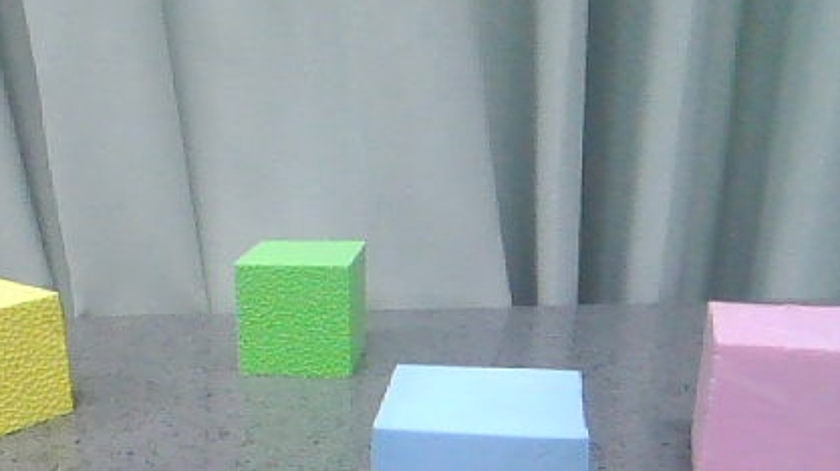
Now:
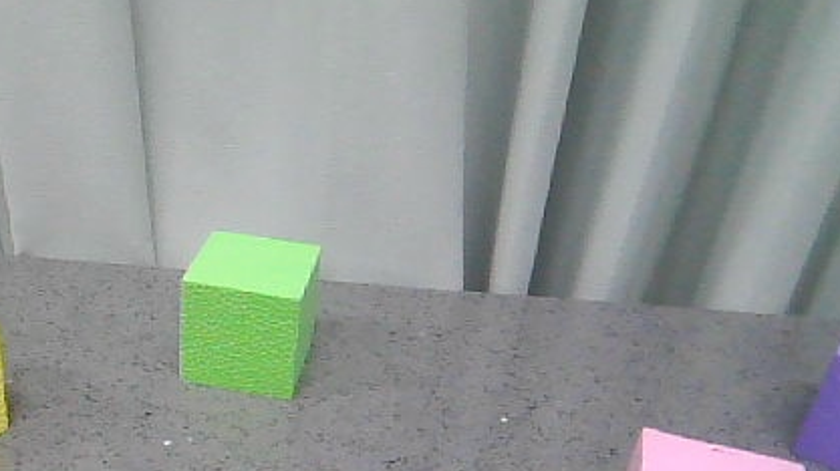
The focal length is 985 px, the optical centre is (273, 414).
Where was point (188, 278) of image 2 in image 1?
[239, 264]
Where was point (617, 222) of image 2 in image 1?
[653, 223]
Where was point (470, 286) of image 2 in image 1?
[519, 303]
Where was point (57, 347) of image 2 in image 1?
[118, 363]
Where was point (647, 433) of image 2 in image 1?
[715, 307]
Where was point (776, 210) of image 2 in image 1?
[809, 190]
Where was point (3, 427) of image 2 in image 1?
[68, 408]
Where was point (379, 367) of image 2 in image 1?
[436, 354]
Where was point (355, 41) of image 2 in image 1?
[378, 70]
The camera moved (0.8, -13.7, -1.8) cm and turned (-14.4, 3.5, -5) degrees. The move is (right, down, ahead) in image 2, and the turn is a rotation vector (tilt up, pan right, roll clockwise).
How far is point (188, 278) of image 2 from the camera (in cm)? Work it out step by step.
Match in image 1: (239, 264)
Lens distortion: small
Without the rotation = (239, 264) rotated by (14.4, -3.5, 5) degrees = (199, -12)
Parallax in y = -12 - 278 = -290 px
Pixels from centre = -12 - 414 = -426 px
Depth = (focal length * move down - pixels from centre * move ahead) / parallax = (985 * (-13.7) - (-426) * (-1.8)) / (-290) = (-13494.5 - 766.8) / (-290) = -14261.3 / (-290) = 49.2 cm
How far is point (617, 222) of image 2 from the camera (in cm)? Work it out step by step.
Match in image 1: (653, 223)
Lens distortion: small
Without the rotation = (653, 223) rotated by (14.4, -3.5, 5) degrees = (640, -10)
Parallax in y = -10 - 222 = -232 px
Pixels from centre = -10 - 414 = -424 px
Depth = (focal length * move down - pixels from centre * move ahead) / parallax = (985 * (-13.7) - (-424) * (-1.8)) / (-232) = (-13494.5 - 763.2) / (-232) = -14257.7 / (-232) = 61.5 cm
